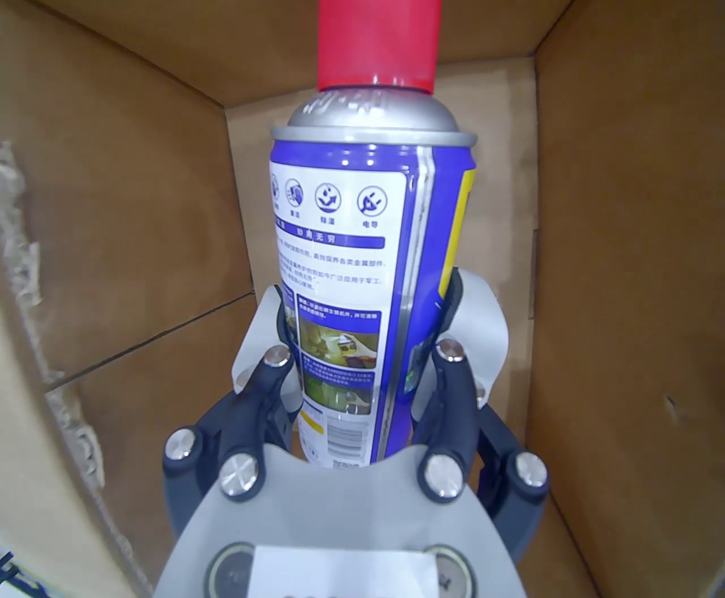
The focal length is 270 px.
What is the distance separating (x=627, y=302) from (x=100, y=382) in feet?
0.743

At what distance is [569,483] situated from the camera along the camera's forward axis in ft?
0.504

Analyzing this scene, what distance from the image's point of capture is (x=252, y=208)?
0.707ft

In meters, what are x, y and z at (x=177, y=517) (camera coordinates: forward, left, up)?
(0.062, 0.042, -0.054)

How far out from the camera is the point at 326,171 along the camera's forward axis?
0.067 m

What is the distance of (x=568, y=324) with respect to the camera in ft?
0.493

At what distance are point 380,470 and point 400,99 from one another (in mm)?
90

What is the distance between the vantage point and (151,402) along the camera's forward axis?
13.4 centimetres

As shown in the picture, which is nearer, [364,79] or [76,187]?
[364,79]

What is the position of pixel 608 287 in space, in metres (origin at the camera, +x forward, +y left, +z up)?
(0.117, -0.119, 0.002)

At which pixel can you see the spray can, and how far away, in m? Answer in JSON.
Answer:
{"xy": [362, 249], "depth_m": 0.074}

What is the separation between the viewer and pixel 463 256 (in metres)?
0.192

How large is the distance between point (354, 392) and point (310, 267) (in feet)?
0.162

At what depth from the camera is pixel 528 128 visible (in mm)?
164

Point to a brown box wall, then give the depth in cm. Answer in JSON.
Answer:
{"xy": [634, 226], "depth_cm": 9.9}

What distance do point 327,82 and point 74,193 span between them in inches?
4.41

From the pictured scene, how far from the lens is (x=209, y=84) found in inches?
6.38

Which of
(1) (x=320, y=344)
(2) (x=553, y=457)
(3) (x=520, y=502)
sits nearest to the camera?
(3) (x=520, y=502)

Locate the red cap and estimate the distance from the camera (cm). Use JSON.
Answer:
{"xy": [379, 42], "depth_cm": 6.5}

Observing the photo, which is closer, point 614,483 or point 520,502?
point 520,502
